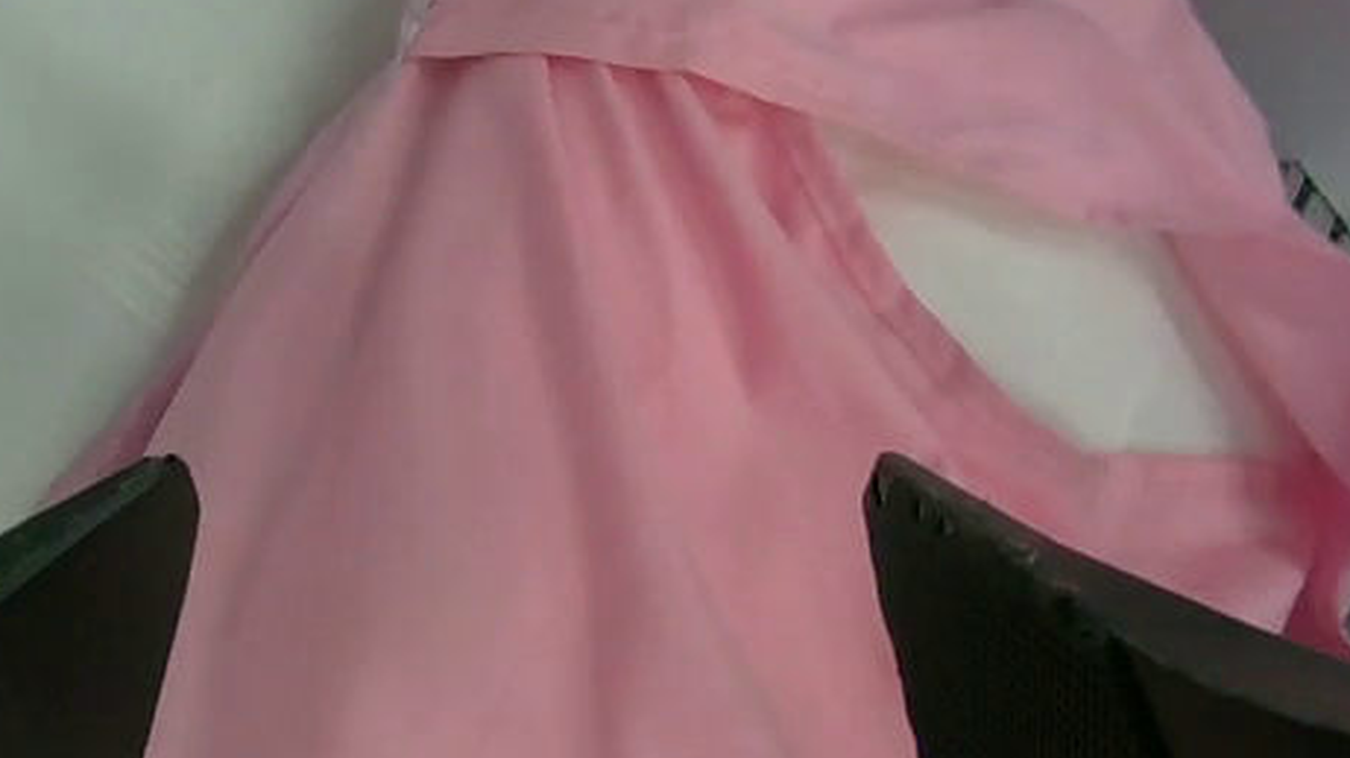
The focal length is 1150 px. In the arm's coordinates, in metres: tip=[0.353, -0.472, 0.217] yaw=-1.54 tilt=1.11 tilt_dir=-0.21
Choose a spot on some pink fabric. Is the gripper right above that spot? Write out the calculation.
Pink fabric: at (531, 747)
Going straight down, the gripper lands at: (294, 515)
Offset right in the image: about 0.053 m
Offset up in the image: about -0.052 m
Image right, in the arm's axes = (cos(yaw), sin(yaw)) = (cos(-1.54), sin(-1.54)) = (0.031, -1.000)
Image up, in the arm's axes = (-sin(yaw), cos(yaw)) = (1.000, 0.031)
Move = offset right * image right + offset up * image up = 0.053 * (0.031, -1.000) + (-0.052) * (1.000, 0.031) = (-0.050, -0.055) m
Goal = tip + move = (0.353, -0.472) + (-0.050, -0.055) = (0.303, -0.527) m
Distance to move = sqrt((-0.050)^2 + (-0.055)^2) = 0.074 m
Lined up (within 0.02 m)? 0.074 >= 0.02, so no
